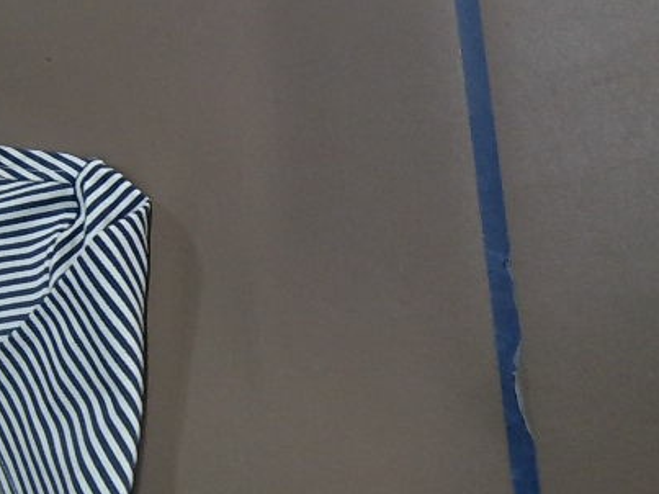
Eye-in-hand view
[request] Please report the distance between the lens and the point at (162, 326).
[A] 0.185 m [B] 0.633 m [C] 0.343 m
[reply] C
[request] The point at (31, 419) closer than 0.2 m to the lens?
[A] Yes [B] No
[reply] B
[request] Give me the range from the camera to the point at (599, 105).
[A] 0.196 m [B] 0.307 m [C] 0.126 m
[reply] B
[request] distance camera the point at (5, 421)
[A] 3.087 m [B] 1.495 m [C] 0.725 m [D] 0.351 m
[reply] D
